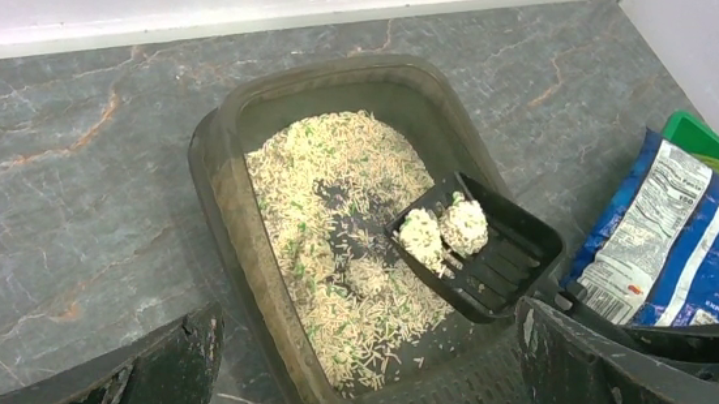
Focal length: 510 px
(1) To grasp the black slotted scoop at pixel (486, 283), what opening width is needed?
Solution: Probably around 11.2 centimeters.
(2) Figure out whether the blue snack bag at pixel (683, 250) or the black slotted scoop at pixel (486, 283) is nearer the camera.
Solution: I'd say the black slotted scoop.
